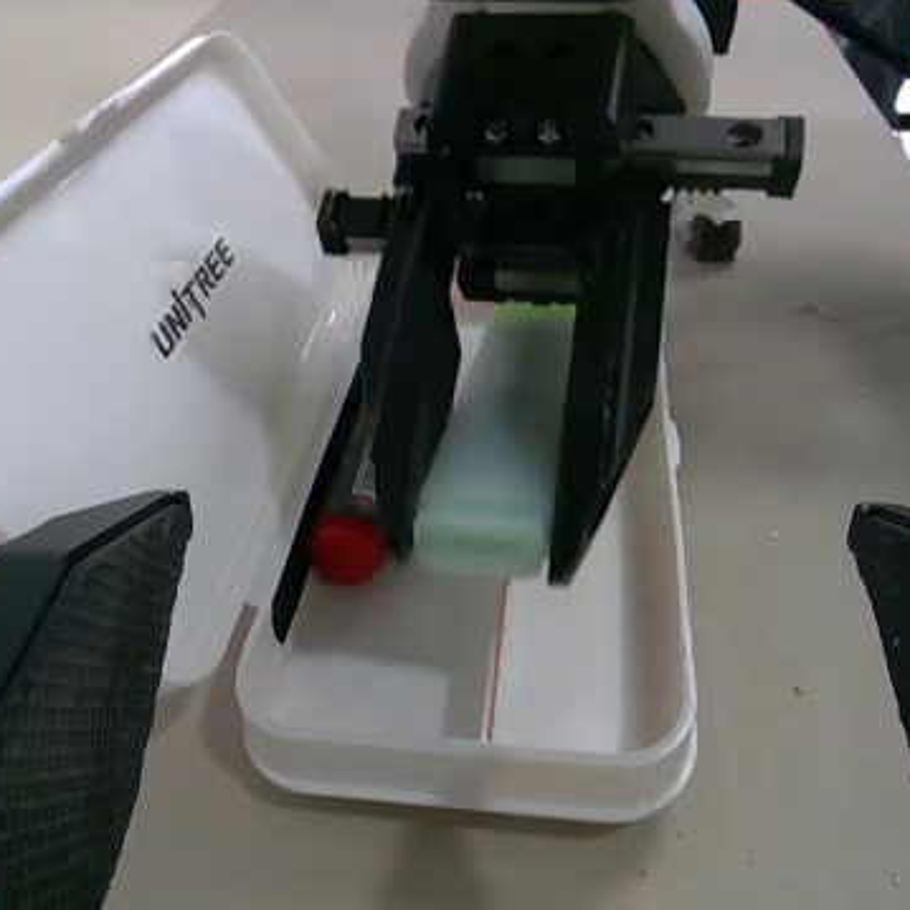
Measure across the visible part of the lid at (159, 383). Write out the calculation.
Real span ≈ 9.0 cm
Opposite edges: (2, 185), (288, 544)
Span in the image = sqrt((288 - 2)^2 + (544 - 185)^2) = 459 px
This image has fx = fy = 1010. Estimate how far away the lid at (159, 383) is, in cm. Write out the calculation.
Distance from the camera = focal length * real span / span in the image = 1010 * 9.0 / 459 = 19.8 cm
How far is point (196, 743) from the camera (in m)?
0.194
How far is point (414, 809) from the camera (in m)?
0.183
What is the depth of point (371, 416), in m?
0.187
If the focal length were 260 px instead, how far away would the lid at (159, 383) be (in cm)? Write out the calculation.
Distance from the camera = focal length * real span / span in the image = 260 * 9.0 / 459 = 5.1 cm
